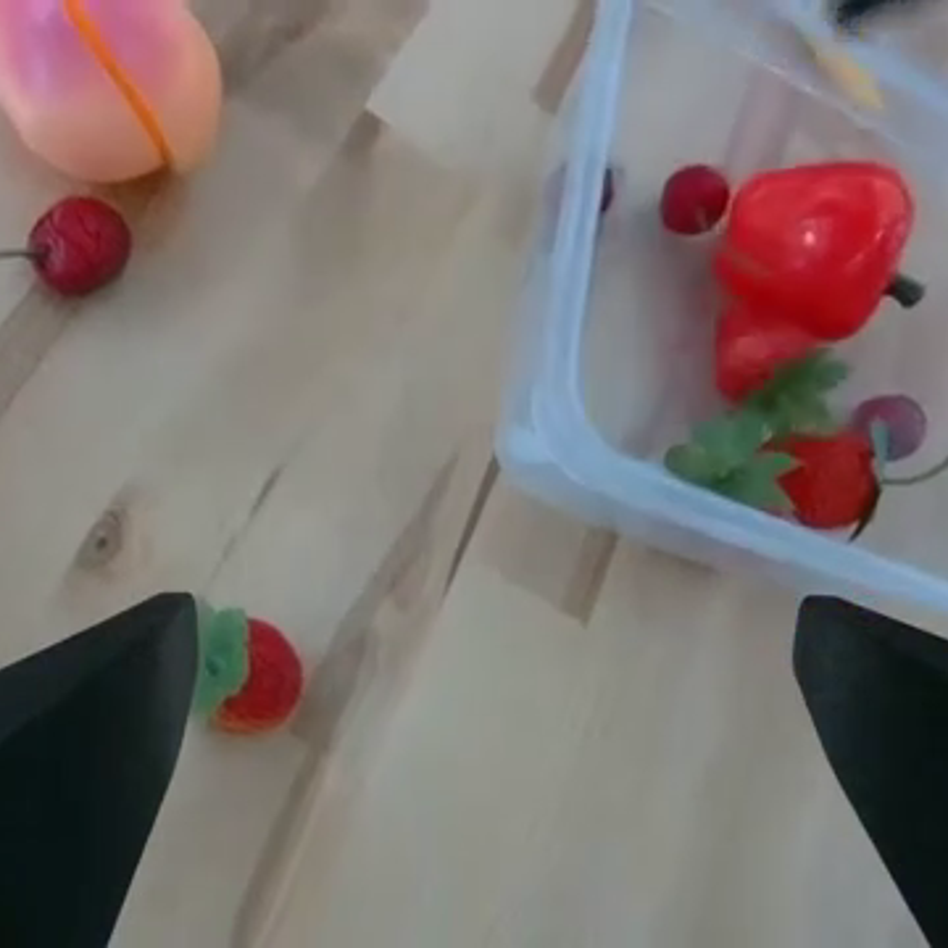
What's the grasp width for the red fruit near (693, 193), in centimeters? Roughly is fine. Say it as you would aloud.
two centimetres

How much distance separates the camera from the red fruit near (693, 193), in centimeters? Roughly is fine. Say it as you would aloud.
twenty-eight centimetres

